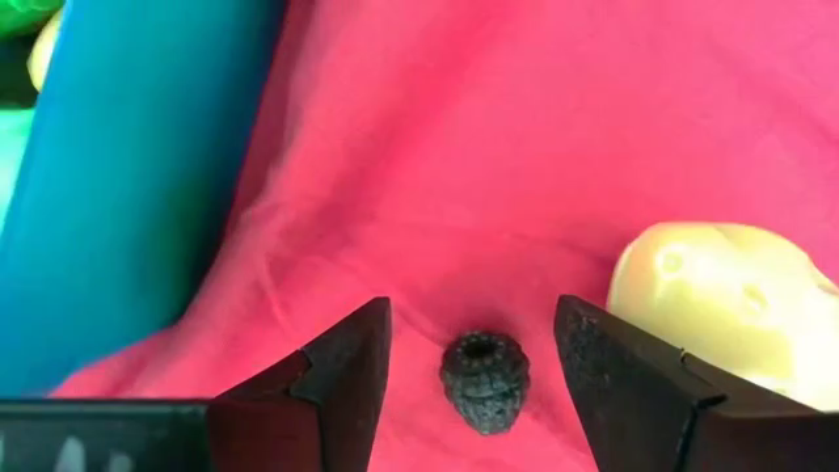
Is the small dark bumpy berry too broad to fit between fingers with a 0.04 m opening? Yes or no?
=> No.
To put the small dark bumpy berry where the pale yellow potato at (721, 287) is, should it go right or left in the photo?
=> right
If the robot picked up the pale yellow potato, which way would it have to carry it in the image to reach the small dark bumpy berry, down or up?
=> down
